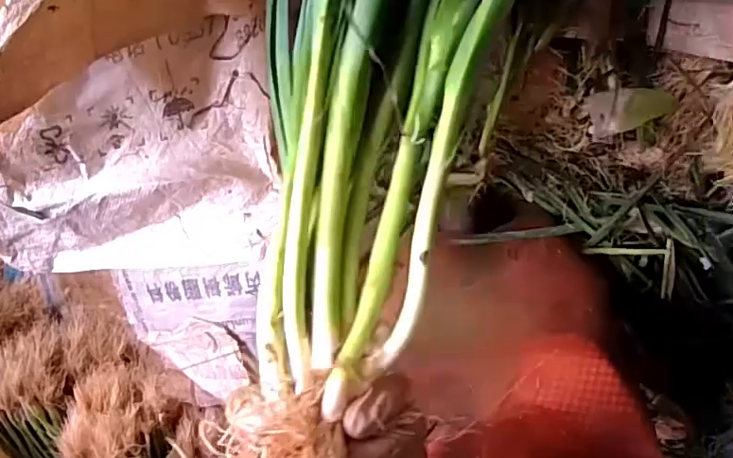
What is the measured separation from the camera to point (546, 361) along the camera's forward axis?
0.546 meters

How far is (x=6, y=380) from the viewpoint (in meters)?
1.166

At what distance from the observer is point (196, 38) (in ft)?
1.667

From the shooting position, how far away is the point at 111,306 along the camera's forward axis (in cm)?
133.7

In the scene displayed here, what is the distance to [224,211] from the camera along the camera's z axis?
1.744 ft

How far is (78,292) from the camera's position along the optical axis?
1341 mm

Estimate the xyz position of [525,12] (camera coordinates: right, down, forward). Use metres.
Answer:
(0.141, -0.199, 0.493)

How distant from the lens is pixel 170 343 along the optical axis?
1.309 meters

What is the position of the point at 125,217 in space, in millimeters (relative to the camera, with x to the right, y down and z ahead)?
(-240, -6, 539)

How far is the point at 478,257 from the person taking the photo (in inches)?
30.51

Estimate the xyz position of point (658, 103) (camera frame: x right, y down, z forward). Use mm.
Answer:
(258, -112, 463)

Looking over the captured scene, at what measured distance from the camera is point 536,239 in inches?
29.47
